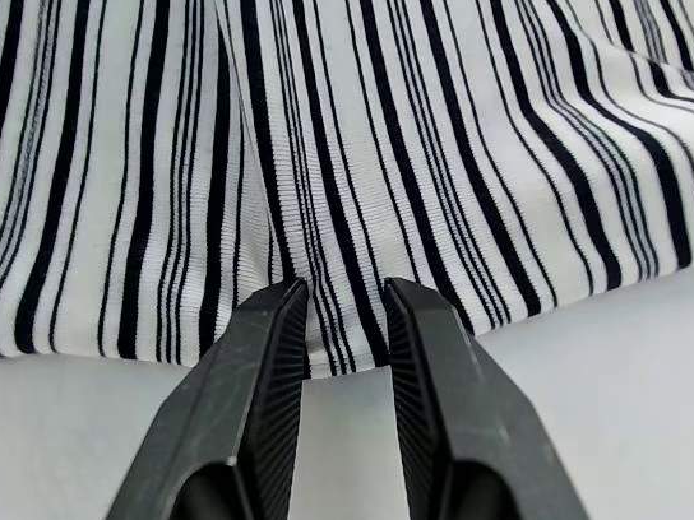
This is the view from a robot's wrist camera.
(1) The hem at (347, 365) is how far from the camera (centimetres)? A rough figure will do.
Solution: 10 cm
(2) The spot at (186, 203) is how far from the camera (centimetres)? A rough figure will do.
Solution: 11 cm
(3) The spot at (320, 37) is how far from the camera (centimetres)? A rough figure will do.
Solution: 12 cm
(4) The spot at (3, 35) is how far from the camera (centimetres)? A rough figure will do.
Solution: 12 cm
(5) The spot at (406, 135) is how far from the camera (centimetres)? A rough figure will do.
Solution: 11 cm
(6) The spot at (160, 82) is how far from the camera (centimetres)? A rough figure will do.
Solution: 12 cm
